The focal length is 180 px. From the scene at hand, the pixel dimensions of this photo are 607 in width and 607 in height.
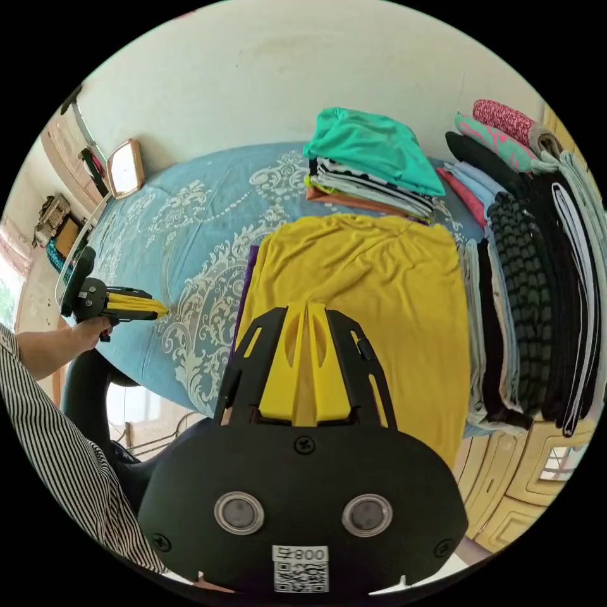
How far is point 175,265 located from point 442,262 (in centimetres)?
60.0

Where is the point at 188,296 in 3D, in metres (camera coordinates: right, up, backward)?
(-0.273, 0.030, -0.353)

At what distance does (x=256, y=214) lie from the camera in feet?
1.403

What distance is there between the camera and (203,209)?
0.464m

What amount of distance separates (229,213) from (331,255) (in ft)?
1.209

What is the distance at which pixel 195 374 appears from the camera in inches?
11.26

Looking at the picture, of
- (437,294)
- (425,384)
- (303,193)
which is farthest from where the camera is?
(303,193)

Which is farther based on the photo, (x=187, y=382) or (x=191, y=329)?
(x=191, y=329)

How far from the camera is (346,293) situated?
24.3 cm

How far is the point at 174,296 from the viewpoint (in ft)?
1.169

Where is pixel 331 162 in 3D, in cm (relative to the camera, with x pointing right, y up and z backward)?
(5.1, 31.4, -30.4)

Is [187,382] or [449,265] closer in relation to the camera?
[449,265]

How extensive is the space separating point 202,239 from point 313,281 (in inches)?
14.48

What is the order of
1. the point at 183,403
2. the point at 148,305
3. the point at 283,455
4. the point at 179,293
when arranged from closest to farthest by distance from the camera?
the point at 283,455 → the point at 183,403 → the point at 148,305 → the point at 179,293

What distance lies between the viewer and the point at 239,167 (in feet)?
1.771

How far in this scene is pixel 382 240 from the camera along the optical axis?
26.4cm

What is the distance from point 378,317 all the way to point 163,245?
616mm

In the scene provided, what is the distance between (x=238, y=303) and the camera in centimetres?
33.7

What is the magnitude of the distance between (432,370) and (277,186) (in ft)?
1.979

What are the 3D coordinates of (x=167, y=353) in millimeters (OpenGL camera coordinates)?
(-301, -94, -305)

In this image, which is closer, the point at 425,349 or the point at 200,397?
the point at 425,349

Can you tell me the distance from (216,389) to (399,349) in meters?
0.306

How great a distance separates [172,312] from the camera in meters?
0.342
